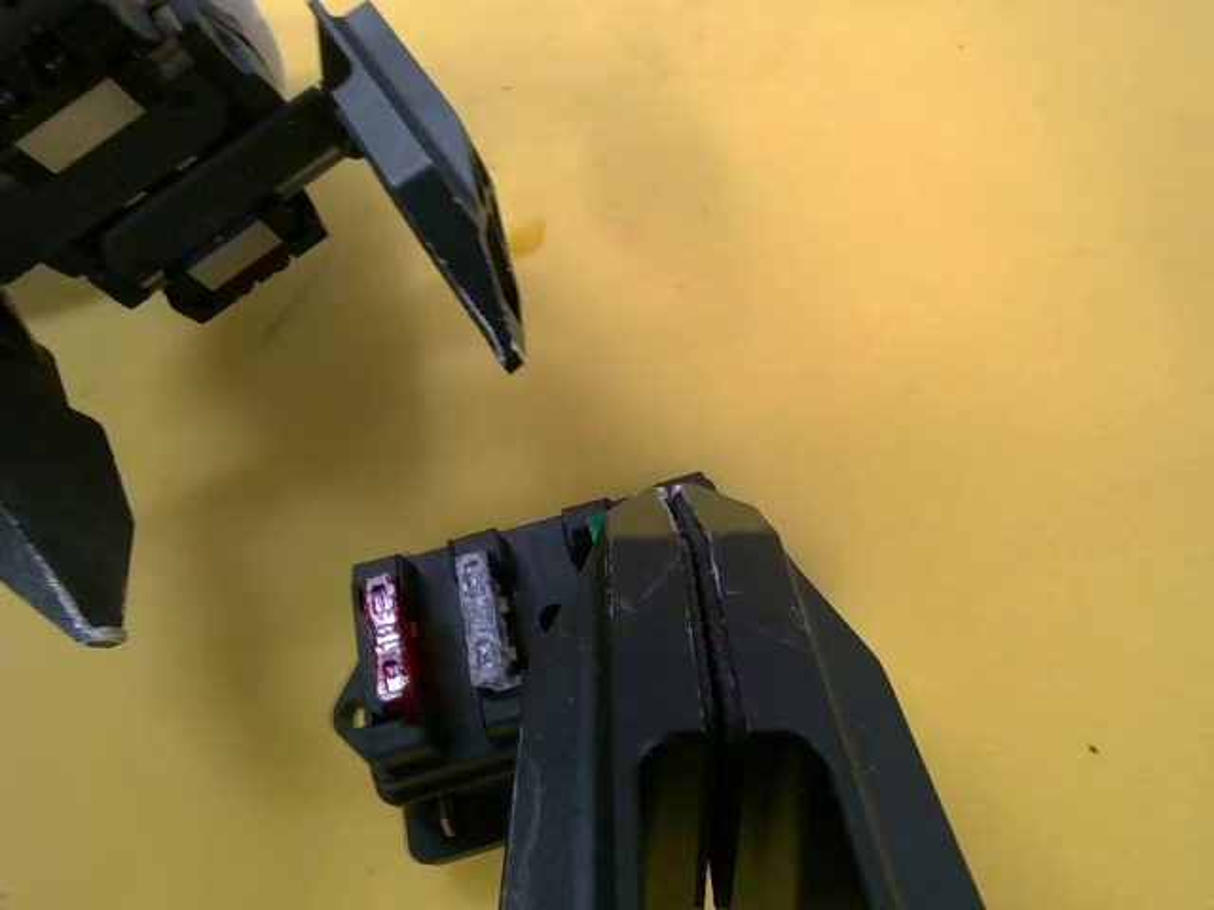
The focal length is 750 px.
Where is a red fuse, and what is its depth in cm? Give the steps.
Location: (393, 636)
Edges: (382, 575), (403, 716)
Size in the image = sqrt((403 - 382)**2 + (716 - 575)**2) = 143 px
Actual size ~ 2.2 cm
Depth = focal length * actual size / size in the image = 750 * 2.2 / 143 = 11.5 cm
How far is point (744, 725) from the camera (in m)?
0.059
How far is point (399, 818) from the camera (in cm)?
12.2
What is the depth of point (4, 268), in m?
0.123
